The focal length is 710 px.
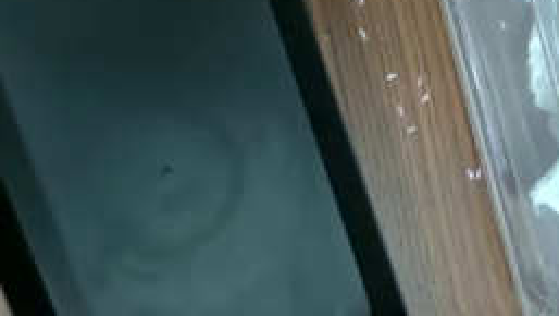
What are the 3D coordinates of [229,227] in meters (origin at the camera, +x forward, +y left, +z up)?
(0.393, 0.028, -0.039)

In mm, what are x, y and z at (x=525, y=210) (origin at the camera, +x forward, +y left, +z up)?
(415, -141, -30)

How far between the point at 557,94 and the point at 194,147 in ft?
0.603

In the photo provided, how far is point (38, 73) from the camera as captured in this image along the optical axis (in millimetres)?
368

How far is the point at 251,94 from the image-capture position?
0.386 meters

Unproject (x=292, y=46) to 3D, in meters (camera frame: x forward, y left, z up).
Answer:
(0.384, -0.006, 0.060)

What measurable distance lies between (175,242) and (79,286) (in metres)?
0.058

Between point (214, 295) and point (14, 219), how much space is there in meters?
0.117

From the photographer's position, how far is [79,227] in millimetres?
381

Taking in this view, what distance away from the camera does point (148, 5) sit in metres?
0.373

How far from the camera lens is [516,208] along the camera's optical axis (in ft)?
1.371

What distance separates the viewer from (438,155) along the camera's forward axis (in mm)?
410

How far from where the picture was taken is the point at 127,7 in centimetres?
37.1

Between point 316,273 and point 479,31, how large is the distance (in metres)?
0.164

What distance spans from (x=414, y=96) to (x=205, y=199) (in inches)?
5.15

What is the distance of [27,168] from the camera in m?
0.372

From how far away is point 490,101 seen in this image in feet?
1.339

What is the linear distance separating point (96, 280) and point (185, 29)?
0.145 metres
